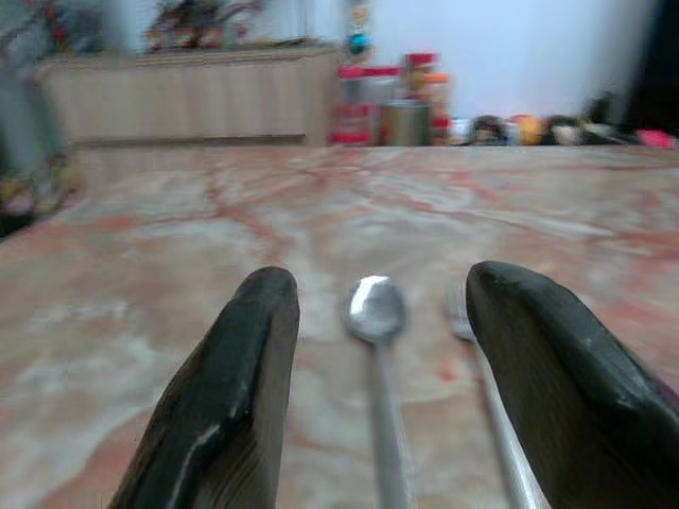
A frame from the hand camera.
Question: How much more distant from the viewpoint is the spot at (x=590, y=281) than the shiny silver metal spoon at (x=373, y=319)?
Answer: 0.054 meters.

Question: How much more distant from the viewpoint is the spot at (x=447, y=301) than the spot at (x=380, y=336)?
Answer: 0.044 meters.

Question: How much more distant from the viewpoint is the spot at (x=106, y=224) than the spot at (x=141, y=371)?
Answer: 0.212 meters.

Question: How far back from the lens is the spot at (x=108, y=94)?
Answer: 0.883 meters.

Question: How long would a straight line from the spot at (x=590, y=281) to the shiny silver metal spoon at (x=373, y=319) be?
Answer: 0.180 meters.

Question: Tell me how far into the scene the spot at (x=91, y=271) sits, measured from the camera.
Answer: 0.370 meters.

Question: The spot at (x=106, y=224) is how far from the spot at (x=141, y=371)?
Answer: 0.271 meters.

